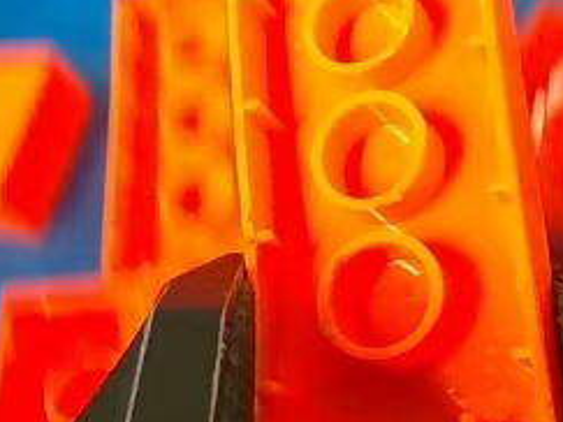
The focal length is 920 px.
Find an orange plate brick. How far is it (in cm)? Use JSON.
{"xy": [392, 226], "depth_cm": 9.6}
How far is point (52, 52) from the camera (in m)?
0.180
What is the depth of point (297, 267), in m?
0.100
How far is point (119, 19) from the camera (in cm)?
15.2
